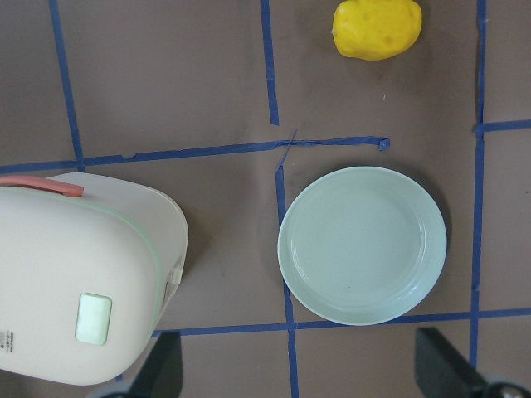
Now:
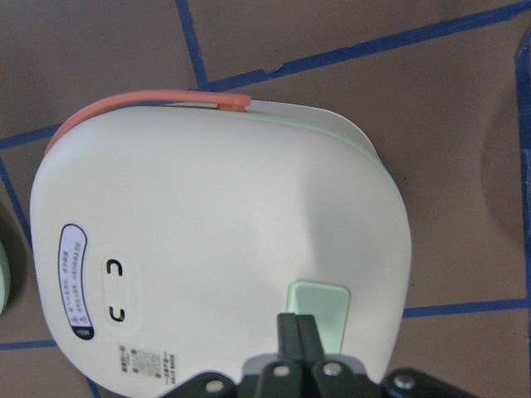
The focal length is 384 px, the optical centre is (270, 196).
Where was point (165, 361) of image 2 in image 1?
[7, 337]
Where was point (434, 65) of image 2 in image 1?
[229, 169]
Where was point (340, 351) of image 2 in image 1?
[107, 333]
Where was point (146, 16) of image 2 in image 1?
[43, 109]
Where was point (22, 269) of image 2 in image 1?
out of view
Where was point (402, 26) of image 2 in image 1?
[210, 143]
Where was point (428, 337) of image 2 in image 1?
[225, 348]
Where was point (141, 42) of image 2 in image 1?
[37, 124]
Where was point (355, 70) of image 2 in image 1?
[181, 165]
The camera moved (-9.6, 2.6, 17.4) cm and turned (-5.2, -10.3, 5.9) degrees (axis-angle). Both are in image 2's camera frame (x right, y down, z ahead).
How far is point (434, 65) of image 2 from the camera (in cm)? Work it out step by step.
Match in image 1: (229, 169)
Lens distortion: small
Without the rotation = (229, 169) rotated by (5.2, 10.3, -5.9) degrees = (294, 135)
Disparity in x = 294 - 434 = -140 px
Pixels from centre = 294 - 270 = 24 px
Depth = (focal length × move right - pixels from centre × move ahead) / disparity = (384 × (-9.6) - 24 × 17.4) / (-140) = (-3686.4 - 417.6) / (-140) = -4104 / (-140) = 29.3 cm
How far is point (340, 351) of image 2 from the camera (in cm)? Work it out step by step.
Match in image 1: (107, 333)
Lens distortion: small
Without the rotation = (107, 333) rotated by (5.2, 10.3, -5.9) degrees = (198, 300)
Disparity in x = 198 - 340 = -142 px
Pixels from centre = 198 - 270 = -72 px
Depth = (focal length × move right - pixels from centre × move ahead) / disparity = (384 × (-9.6) - (-72) × 17.4) / (-142) = (-3686.4 - (-1252.8)) / (-142) = -2433.6 / (-142) = 17.1 cm
